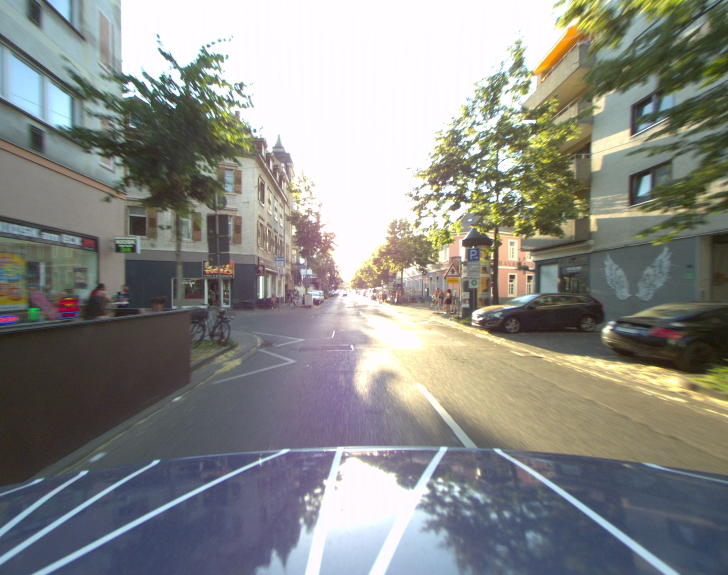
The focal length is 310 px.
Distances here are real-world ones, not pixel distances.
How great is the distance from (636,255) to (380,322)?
1120 cm

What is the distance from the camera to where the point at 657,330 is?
6.70 metres

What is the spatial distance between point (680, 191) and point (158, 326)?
31.5ft

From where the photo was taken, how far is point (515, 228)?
41.9 ft

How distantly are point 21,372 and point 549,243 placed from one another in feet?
67.8

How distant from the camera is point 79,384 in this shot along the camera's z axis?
9.33ft

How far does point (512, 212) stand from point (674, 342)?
8.07 meters

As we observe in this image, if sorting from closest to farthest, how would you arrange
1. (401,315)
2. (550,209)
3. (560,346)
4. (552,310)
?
(560,346)
(552,310)
(550,209)
(401,315)

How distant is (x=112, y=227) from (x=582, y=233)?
1977cm

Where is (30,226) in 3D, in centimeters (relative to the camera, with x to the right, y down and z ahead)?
(-743, -135, 624)

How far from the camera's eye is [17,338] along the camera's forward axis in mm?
5953

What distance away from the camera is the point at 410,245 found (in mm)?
38279

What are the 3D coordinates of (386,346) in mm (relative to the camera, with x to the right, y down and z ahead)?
(628, 1792, 9294)

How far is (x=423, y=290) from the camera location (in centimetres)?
4854

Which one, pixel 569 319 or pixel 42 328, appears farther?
pixel 569 319

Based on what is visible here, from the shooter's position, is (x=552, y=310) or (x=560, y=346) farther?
(x=552, y=310)

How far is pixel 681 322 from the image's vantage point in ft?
22.1

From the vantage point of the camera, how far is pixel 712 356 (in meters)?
6.34

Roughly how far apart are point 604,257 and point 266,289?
76.1 feet

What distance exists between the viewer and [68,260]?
7899mm

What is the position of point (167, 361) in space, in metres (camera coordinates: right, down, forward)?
(-2.93, 1.10, 4.29)

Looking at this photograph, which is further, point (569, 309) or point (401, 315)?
point (401, 315)

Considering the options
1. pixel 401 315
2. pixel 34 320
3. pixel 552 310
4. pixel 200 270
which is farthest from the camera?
pixel 200 270
